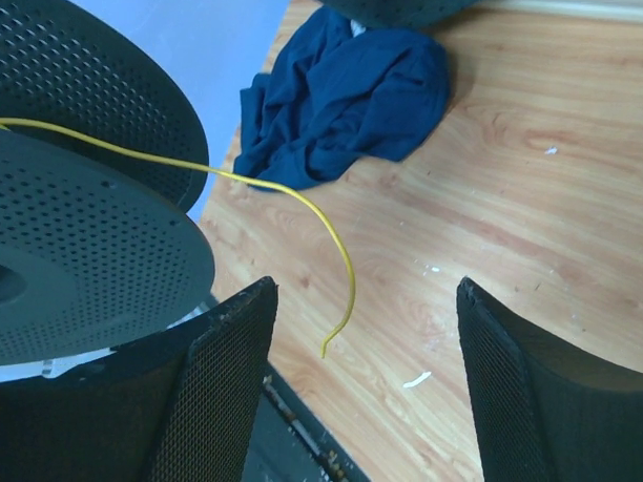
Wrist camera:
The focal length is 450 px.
The Euclidean distance from the gripper fingertips to the dark grey perforated spool located at (39,64) is 0.17 m.
